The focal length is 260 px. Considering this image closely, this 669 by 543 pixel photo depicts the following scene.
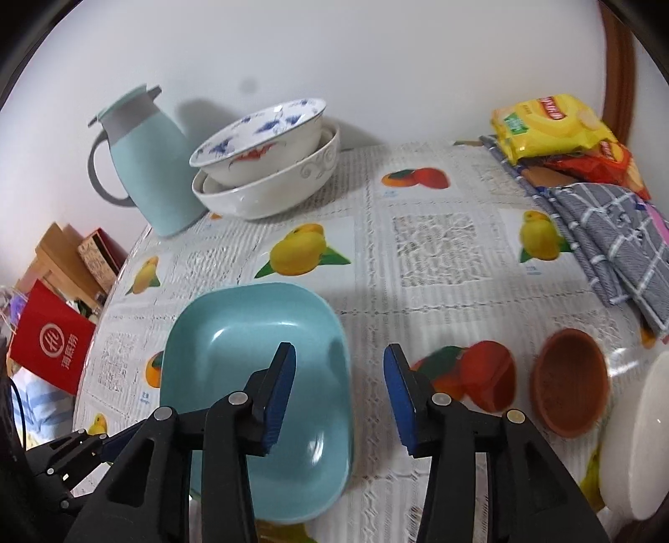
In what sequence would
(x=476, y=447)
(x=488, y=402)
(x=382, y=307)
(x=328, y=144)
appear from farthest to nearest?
(x=328, y=144)
(x=382, y=307)
(x=488, y=402)
(x=476, y=447)

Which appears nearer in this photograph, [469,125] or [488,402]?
[488,402]

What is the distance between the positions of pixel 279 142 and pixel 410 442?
0.252 meters

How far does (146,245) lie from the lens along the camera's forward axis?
34.9cm

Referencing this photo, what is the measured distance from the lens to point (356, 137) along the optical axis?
37.0 cm

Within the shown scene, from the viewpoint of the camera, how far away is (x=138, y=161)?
9.41 inches

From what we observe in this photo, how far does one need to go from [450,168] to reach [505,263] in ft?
0.550

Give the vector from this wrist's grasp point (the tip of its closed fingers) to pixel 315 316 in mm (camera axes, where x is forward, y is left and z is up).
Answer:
(45, 18, 15)

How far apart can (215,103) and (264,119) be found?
0.101m

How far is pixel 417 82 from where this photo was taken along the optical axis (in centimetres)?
28.8

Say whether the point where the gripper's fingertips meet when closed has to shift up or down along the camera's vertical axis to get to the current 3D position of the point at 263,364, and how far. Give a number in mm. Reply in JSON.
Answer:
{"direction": "down", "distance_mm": 21}

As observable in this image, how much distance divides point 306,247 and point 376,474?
19.9 cm

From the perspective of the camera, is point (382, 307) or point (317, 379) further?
point (382, 307)

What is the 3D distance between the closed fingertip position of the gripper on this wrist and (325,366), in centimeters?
4.0

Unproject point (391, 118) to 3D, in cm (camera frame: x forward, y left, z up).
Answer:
(34.1, -8.2, 26.3)

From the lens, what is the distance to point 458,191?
0.263 meters

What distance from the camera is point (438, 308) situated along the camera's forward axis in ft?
0.610

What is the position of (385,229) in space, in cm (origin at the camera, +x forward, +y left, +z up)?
(24.3, -4.4, 5.4)

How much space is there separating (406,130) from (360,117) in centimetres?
7.7

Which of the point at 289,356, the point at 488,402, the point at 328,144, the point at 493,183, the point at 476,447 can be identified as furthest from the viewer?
the point at 493,183

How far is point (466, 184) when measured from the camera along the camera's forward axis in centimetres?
26.8

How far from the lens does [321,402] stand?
152 mm

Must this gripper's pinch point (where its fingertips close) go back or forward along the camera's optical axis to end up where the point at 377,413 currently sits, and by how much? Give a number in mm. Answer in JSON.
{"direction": "forward", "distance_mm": 22}

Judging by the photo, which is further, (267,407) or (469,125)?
(469,125)

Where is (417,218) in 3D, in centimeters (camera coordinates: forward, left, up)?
(24.5, -7.8, 6.7)

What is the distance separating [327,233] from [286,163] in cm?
8.8

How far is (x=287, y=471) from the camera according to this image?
0.426 feet
